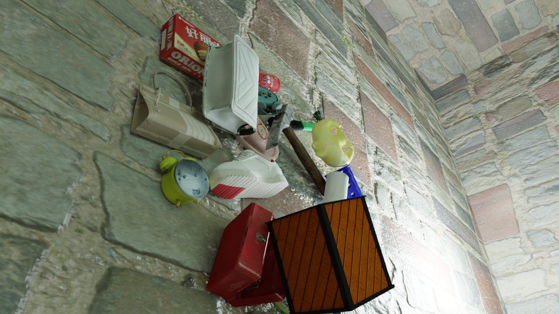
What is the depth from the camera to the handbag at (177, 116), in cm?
86.2
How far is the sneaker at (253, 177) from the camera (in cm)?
92.0
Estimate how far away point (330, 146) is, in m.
1.238
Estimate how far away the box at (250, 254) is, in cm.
77.1
